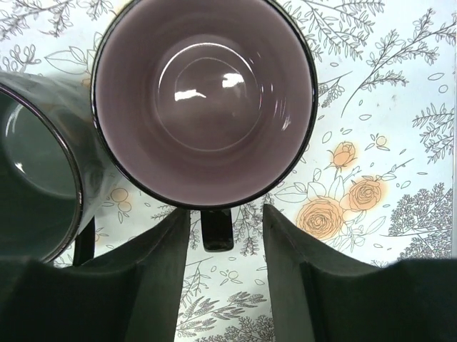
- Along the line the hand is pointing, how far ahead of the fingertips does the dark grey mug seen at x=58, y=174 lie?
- about 0.042 meters
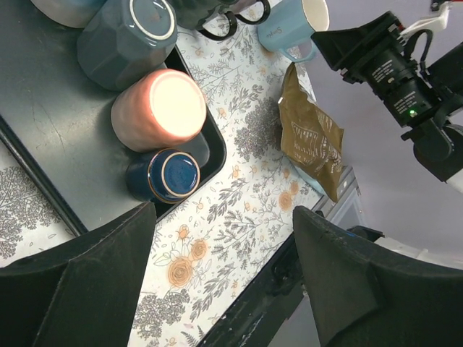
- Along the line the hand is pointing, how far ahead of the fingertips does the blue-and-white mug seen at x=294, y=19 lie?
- about 0.412 meters
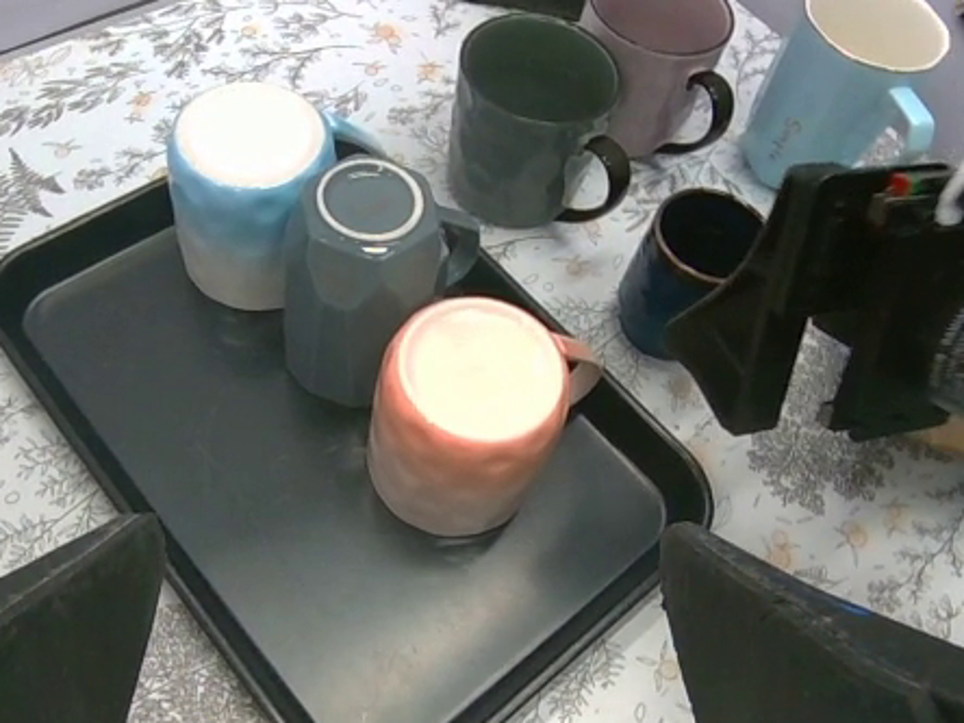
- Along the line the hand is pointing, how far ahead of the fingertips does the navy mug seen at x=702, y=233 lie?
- about 0.295 meters
